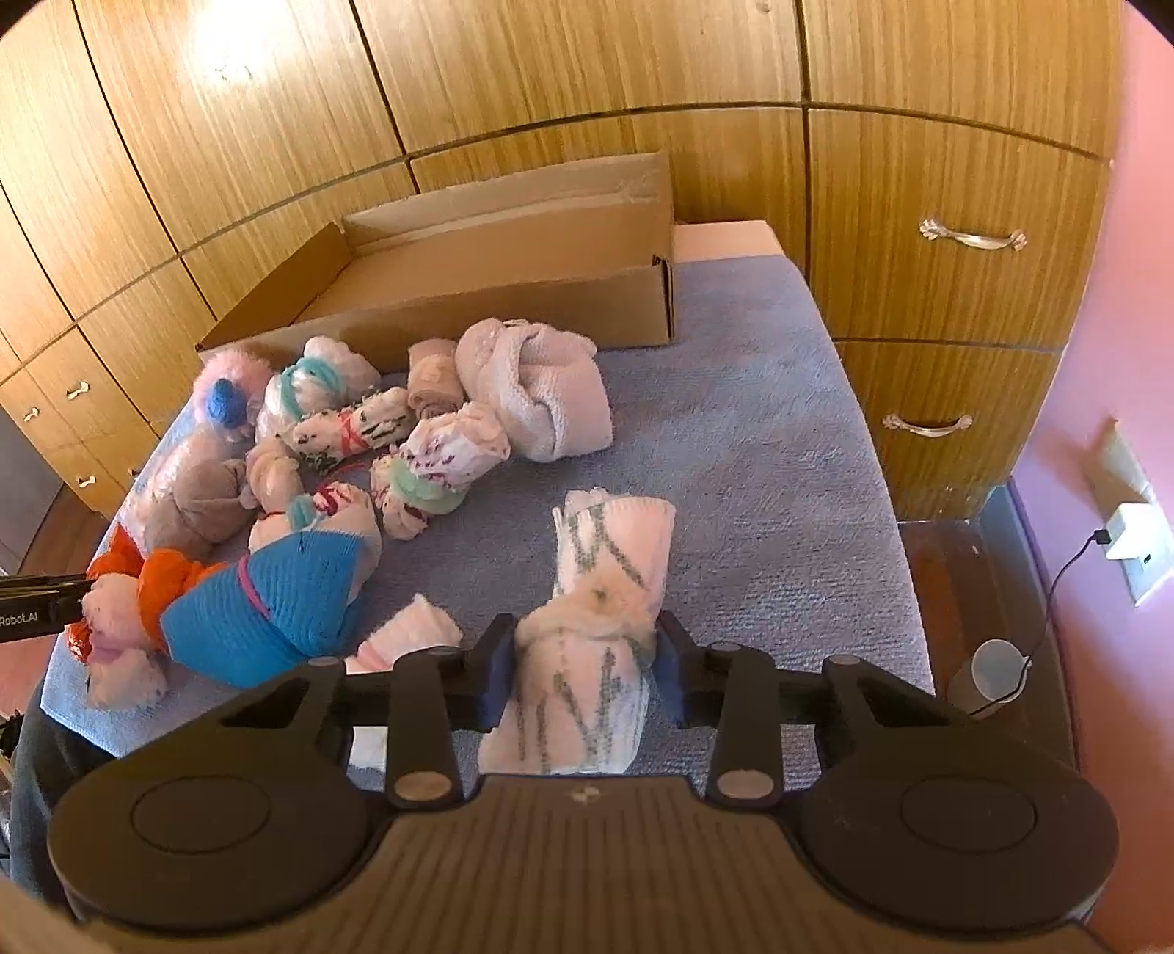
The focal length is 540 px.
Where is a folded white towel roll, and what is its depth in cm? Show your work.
Position in the image: (535, 382)
Opposite edges: (517, 320), (551, 462)
Size in the image = √((551 - 517)² + (462 - 320)²) = 146 px
True size ≈ 6.1 cm
Depth = focal length · true size / size in the image = 540 · 6.1 / 146 = 22.6 cm
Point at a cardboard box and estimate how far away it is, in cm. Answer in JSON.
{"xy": [513, 293], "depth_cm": 25.5}
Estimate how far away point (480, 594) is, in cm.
19.9
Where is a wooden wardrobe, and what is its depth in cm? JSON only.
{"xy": [587, 88], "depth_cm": 34.1}
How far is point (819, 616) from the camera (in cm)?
16.6
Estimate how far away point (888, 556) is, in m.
0.174
